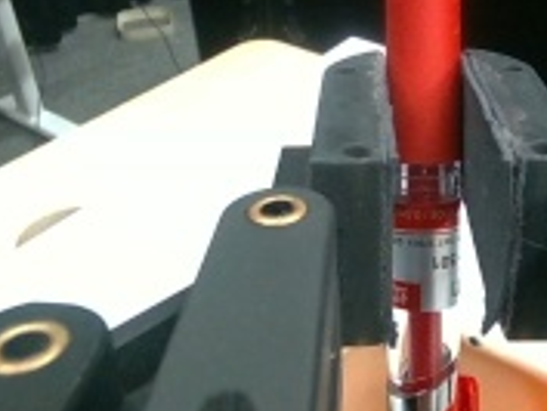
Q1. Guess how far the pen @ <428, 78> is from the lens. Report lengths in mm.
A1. Close to 107 mm.

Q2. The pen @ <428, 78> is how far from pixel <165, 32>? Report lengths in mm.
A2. Close to 2139 mm.

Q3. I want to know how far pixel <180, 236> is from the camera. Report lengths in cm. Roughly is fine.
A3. 34 cm.

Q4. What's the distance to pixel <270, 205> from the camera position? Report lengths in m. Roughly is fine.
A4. Approximately 0.08 m.

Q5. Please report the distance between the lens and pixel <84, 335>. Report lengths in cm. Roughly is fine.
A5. Somewhere near 7 cm.

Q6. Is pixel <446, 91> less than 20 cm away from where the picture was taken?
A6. Yes.

